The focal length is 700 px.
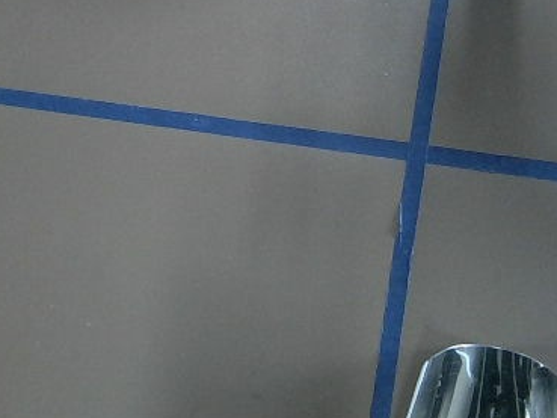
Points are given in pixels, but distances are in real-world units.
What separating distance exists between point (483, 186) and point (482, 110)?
4.2 centimetres

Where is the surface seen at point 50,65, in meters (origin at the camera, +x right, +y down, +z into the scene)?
(-0.133, -0.084, 0.409)

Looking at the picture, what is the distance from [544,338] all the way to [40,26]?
0.33m

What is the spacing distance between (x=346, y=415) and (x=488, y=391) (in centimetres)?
7.1

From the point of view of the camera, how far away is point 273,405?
1.186 feet

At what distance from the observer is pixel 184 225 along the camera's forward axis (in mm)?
383

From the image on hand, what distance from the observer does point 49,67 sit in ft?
1.34

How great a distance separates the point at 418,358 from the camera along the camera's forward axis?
357mm

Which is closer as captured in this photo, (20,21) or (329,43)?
(329,43)

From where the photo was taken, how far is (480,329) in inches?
13.98

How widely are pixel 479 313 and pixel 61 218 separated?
23.1cm

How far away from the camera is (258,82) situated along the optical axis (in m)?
0.39

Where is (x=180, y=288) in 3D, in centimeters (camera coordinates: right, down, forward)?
(-5.2, 4.3, 37.7)

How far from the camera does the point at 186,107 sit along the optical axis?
15.53 inches

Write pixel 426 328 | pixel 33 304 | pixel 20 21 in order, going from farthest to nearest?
1. pixel 20 21
2. pixel 33 304
3. pixel 426 328

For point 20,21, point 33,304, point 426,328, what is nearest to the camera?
point 426,328

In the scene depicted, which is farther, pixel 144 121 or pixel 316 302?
pixel 144 121

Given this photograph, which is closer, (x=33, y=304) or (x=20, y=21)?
(x=33, y=304)

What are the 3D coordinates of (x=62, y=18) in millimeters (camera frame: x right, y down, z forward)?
(-128, -113, 413)

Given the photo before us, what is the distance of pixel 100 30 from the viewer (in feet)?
1.34

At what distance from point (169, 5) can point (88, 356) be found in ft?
0.67

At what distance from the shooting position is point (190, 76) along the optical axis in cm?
39.7

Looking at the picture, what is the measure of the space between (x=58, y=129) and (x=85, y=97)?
24 mm
